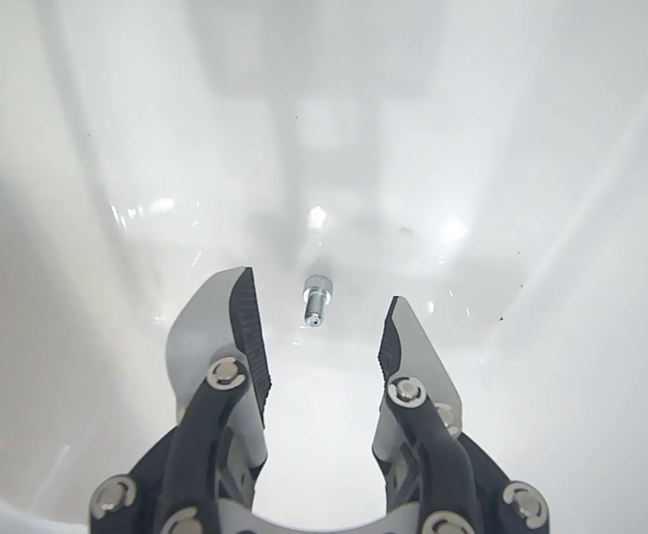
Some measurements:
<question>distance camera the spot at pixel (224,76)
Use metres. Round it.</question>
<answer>0.11 metres</answer>
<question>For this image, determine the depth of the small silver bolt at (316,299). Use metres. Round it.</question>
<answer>0.14 metres</answer>
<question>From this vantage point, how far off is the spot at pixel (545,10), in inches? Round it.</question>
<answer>4 inches</answer>
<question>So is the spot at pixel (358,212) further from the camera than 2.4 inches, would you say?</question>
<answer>yes</answer>
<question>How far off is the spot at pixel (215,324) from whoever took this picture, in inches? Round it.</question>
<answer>4 inches</answer>
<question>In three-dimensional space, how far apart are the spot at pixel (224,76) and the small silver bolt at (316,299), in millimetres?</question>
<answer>82 millimetres</answer>
